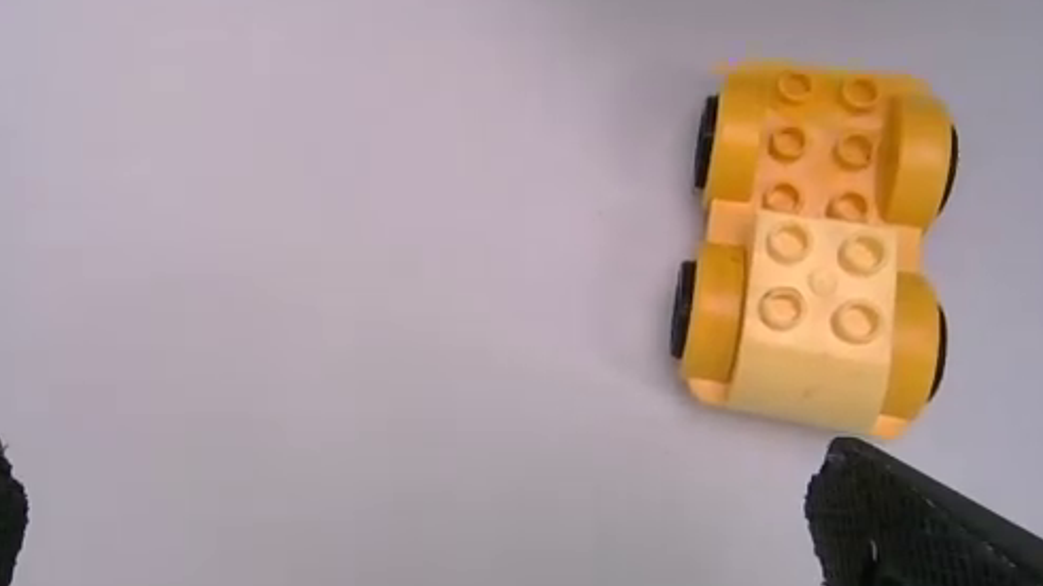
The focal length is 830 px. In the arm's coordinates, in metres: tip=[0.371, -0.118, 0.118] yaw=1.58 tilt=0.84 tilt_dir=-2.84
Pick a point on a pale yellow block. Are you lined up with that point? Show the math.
Pale yellow block: pixel (816, 347)
Spot straight below the gripper: (579, 480)
Offset right in the picture ≈ 0.060 m
Offset up in the picture ≈ 0.028 m
Picture right, in the arm's axes = (cos(yaw), sin(yaw)) = (cos(1.58), sin(1.58)) = (-0.009, 1.000)
Picture up, in the arm's axes = (-sin(yaw), cos(yaw)) = (-1.000, -0.009)
Move = offset right · picture right + offset up · picture up = 0.060 · (-0.009, 1.000) + 0.028 · (-1.000, -0.009) = (-0.029, 0.060) m
New position = tip + move = (0.371, -0.118) + (-0.029, 0.060) = (0.342, -0.058) m
Distance to move = √((-0.029)² + 0.060²) = 0.067 m
Lined up (within 0.02 m)? 0.067 ≥ 0.02, so no
